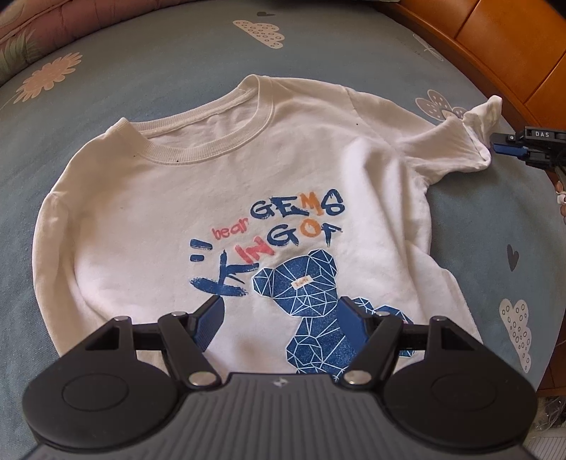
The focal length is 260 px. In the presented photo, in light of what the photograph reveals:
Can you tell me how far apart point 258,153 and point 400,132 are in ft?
0.640

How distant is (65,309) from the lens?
14.9 centimetres

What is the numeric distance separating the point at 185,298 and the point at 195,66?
297 millimetres

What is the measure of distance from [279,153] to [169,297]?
0.535 feet

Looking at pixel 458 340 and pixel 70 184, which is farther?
pixel 70 184

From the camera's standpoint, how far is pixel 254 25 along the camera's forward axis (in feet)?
1.172

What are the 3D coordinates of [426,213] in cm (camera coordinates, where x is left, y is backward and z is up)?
(-14.6, -23.4, 2.6)

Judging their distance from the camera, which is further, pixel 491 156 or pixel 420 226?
pixel 491 156

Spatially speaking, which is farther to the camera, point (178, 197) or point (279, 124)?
point (279, 124)

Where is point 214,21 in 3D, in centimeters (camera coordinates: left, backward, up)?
(12.4, -35.3, 40.9)

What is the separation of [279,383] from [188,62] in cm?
38.4

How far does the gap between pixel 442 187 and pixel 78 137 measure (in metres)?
0.436

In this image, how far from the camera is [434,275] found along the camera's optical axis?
0.667 ft

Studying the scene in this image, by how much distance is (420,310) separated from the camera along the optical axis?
0.177 metres

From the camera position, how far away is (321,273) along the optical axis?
208 millimetres

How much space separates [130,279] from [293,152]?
186 mm

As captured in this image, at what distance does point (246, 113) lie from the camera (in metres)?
0.258

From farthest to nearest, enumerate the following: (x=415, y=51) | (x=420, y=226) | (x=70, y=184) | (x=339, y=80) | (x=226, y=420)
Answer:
(x=415, y=51)
(x=339, y=80)
(x=420, y=226)
(x=70, y=184)
(x=226, y=420)

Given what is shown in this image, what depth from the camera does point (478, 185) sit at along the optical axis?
0.298m

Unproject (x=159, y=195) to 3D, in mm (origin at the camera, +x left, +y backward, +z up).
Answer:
(105, -209, 39)

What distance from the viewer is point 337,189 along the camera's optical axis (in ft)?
0.788

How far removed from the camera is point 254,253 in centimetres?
20.5

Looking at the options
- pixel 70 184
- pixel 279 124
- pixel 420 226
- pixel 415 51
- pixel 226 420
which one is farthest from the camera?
pixel 415 51
